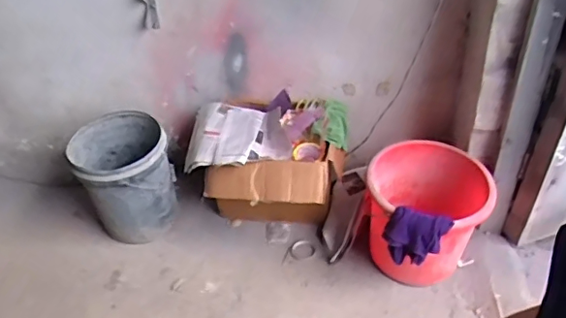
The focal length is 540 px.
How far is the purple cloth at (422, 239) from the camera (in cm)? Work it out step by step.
Endpoints: (384, 227), (451, 227)
Actual span ≈ 19.1 cm
Span in the image = 451 - 384 = 67 px
Depth = focal length × actual span / span in the image = 540 × 19.1 / 67 = 153.9 cm
